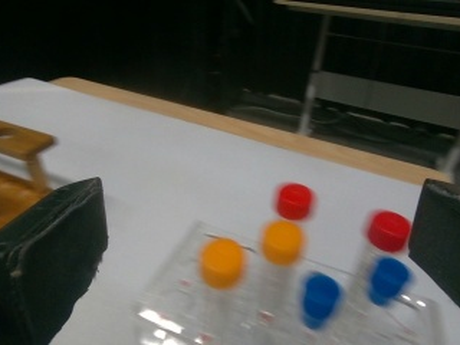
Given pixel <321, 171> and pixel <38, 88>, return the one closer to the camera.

pixel <321, 171>

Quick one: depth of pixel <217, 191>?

370 millimeters

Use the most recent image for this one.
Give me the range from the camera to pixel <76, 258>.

70 millimeters

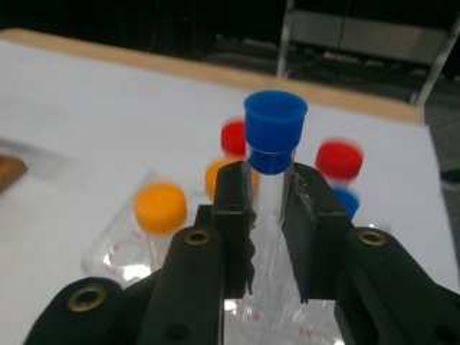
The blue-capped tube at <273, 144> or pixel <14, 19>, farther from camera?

pixel <14, 19>

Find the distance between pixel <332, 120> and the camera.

397 millimeters

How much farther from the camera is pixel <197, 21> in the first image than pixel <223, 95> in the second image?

1023 millimeters

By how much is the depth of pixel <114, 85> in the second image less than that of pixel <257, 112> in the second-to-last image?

1656 millimeters

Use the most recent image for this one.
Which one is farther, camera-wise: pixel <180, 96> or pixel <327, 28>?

pixel <327, 28>

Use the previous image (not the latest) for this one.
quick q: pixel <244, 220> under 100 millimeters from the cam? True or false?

false

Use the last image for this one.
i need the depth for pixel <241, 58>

2040 millimeters

